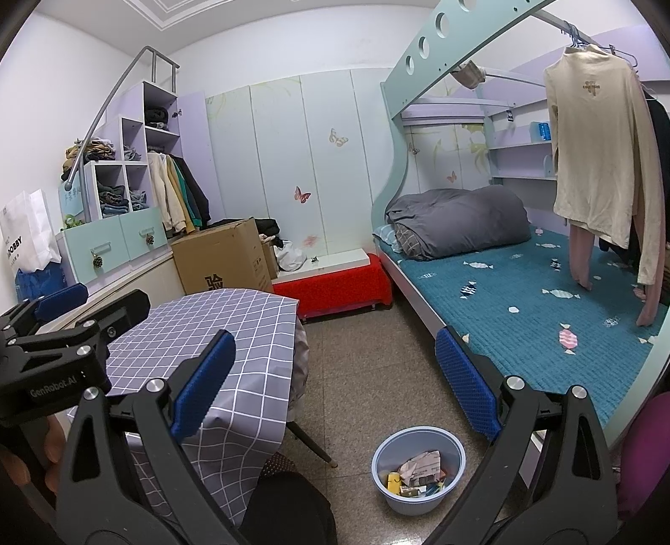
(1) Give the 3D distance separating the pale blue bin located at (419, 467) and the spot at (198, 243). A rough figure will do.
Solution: roughly 5 feet
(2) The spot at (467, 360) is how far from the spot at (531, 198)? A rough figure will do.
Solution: roughly 7 feet
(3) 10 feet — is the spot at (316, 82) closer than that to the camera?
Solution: yes
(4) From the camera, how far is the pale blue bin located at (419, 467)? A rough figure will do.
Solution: roughly 2 feet
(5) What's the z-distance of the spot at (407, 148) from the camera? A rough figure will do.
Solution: roughly 6 feet
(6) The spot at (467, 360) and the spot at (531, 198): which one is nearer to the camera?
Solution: the spot at (467, 360)
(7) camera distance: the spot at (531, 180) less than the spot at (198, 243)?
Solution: no
